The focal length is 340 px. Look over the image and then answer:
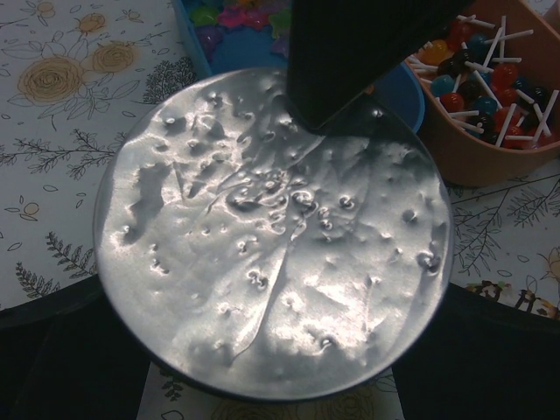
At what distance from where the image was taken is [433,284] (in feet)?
0.242

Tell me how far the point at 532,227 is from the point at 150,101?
0.241 metres

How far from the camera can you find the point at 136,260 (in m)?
0.072

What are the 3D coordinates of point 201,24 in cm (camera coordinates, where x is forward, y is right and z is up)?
(23.6, -4.9, 13.1)

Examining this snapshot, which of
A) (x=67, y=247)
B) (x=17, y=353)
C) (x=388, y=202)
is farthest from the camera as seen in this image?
(x=67, y=247)

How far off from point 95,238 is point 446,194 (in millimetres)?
81

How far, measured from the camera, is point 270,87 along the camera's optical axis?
0.299 ft

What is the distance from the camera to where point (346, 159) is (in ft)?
0.277

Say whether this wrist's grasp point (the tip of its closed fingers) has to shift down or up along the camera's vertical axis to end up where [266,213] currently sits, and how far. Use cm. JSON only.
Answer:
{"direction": "up", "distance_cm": 1.8}

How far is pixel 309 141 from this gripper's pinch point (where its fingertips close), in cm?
7.4

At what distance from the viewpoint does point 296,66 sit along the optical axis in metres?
0.081

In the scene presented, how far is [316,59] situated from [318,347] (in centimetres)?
6.2

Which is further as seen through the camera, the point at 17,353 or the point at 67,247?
the point at 67,247

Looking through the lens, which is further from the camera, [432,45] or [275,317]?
[432,45]

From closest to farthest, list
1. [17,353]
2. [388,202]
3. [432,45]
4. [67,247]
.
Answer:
[17,353] < [388,202] < [67,247] < [432,45]

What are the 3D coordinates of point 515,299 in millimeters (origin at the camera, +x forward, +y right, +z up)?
(146, 104, -37)

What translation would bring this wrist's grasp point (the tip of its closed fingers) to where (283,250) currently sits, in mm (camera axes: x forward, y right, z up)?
(-75, 4, 10)

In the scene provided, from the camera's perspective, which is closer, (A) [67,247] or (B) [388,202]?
(B) [388,202]

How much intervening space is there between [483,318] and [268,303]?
4.7cm

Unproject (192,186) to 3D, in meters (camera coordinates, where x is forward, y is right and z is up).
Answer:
(0.080, -0.019, 0.006)

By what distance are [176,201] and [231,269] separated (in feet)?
0.066

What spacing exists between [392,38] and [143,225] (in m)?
0.063

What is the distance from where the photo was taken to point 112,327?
9.5 cm

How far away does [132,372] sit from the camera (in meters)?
0.109

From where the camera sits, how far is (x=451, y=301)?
8.6 cm

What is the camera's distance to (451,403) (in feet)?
0.269

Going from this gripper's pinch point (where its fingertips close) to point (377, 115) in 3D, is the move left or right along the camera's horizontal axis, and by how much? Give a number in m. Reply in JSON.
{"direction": "right", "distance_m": 0.029}
